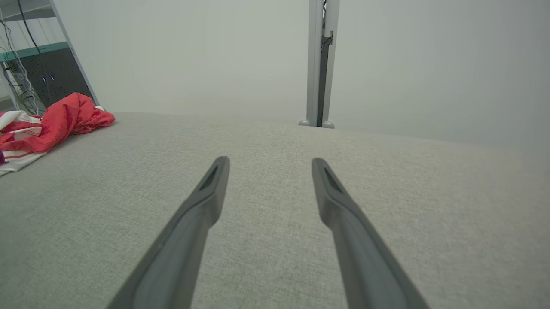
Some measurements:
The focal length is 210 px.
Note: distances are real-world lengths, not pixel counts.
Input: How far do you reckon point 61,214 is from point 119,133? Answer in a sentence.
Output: A straight line from point 61,214 to point 119,133 would be 219 mm long.
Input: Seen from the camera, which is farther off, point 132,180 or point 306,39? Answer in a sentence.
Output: Of point 132,180 and point 306,39, the one with the larger depth is point 306,39.
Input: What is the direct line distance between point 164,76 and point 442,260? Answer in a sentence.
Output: In the real scene, point 164,76 and point 442,260 are separated by 908 mm, point to point.
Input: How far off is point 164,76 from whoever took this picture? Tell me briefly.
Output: The range from the camera to point 164,76 is 784 mm.
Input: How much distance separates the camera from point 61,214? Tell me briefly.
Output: Point 61,214 sits 228 mm from the camera.
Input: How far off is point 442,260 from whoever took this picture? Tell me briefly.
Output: In camera coordinates, point 442,260 has a depth of 163 mm.
